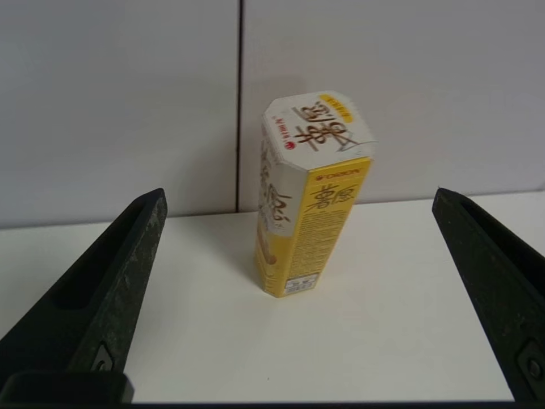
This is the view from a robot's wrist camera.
Camera-wise, pixel (x=192, y=257) or pixel (x=172, y=360), which is closer?
pixel (x=172, y=360)
How far away from the viewer does pixel (x=512, y=128) sit (meters)? Just the number.
0.372
what depth is pixel (x=130, y=151) at
Measure in meters. Just the number.
0.327
